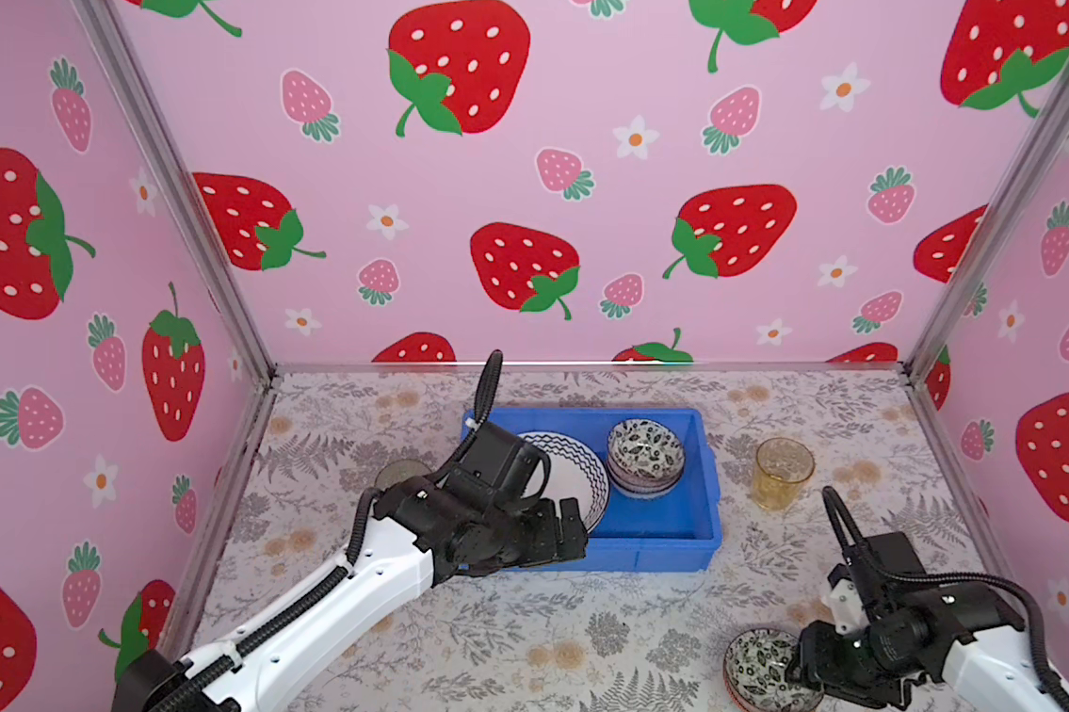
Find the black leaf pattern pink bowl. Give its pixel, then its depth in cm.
(646, 458), 105.3 cm
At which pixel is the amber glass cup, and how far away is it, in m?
(784, 457), 1.001 m
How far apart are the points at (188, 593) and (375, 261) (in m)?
0.580
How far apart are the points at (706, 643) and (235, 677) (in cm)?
64.2
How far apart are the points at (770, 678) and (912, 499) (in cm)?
40.5
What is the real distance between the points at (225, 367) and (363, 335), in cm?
23.4
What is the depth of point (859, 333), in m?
1.235
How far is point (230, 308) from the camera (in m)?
1.139
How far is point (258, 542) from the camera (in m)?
1.022
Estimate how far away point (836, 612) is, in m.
0.768
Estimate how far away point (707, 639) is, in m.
0.922
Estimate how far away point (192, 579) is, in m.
1.026
